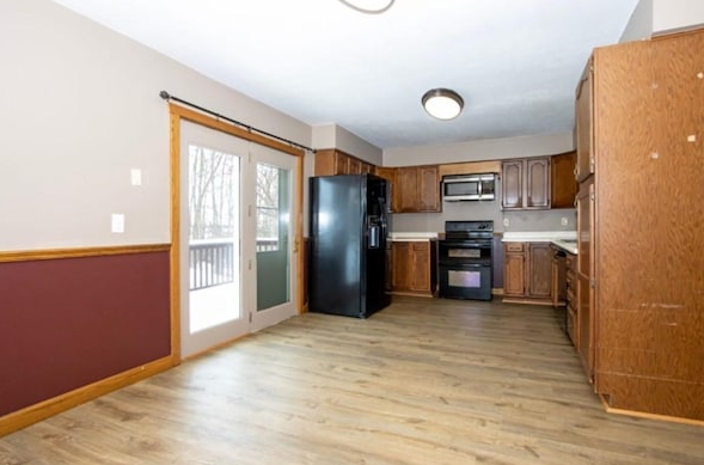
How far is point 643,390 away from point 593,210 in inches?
42.6

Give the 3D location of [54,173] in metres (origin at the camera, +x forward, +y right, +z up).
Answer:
(2.24, -1.79, 0.35)

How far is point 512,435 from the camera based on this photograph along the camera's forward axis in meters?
1.89

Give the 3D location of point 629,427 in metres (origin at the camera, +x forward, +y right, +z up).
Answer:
(1.95, 1.52, -1.07)

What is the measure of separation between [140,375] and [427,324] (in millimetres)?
2826

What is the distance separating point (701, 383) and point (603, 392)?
1.56 feet

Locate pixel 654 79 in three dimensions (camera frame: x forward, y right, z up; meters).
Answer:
(2.03, 1.71, 0.86)

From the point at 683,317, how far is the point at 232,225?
3502 mm

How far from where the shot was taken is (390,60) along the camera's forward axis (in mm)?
3035

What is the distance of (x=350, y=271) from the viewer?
4512 mm

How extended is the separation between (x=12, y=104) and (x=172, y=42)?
113 centimetres

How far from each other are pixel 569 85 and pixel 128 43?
12.7 feet

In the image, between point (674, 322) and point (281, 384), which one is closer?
point (674, 322)

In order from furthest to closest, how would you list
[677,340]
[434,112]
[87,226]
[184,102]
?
[434,112], [184,102], [87,226], [677,340]

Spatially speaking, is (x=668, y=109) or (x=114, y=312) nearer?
(x=668, y=109)

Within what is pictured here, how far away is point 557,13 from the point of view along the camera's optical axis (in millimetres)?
2374

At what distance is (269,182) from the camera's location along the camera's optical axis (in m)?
4.16

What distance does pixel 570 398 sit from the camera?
7.52 ft

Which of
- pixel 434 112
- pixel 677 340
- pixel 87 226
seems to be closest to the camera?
pixel 677 340

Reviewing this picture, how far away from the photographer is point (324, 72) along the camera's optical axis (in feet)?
10.7

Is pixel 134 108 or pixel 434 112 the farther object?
pixel 434 112

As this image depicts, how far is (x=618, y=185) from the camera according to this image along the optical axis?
210 cm

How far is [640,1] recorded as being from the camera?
2.19 meters
